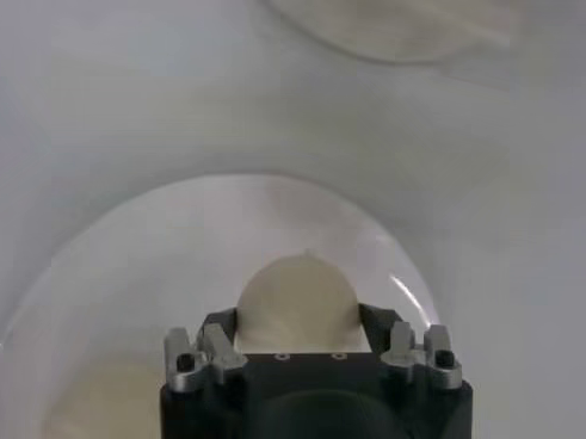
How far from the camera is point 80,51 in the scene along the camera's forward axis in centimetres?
25.6

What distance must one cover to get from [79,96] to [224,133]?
97 millimetres

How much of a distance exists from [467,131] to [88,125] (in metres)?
0.29

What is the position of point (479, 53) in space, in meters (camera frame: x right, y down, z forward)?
(0.156, -0.140, 0.334)

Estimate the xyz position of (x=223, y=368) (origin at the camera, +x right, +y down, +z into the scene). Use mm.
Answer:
(-26, 56, 147)

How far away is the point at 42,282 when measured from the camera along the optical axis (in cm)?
23.1

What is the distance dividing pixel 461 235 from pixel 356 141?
118 mm

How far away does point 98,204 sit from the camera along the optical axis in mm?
256

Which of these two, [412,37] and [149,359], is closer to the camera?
[149,359]

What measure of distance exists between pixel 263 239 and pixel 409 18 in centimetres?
20.9

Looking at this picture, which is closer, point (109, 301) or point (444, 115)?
point (109, 301)

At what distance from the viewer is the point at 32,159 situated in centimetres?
24.6

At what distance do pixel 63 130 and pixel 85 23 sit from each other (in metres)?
0.07

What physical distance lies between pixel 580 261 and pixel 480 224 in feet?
0.37

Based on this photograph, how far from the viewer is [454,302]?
1.056 ft

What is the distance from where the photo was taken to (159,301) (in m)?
0.26

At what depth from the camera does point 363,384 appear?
147 mm

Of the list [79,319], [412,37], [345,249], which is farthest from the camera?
[412,37]

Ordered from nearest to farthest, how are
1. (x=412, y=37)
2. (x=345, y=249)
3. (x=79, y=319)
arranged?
(x=79, y=319) < (x=345, y=249) < (x=412, y=37)

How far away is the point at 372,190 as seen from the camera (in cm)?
30.6

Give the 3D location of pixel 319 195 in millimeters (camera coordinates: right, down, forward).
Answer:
(18, -16, 268)

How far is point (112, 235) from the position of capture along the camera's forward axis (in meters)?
0.24

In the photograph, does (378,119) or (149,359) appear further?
(378,119)
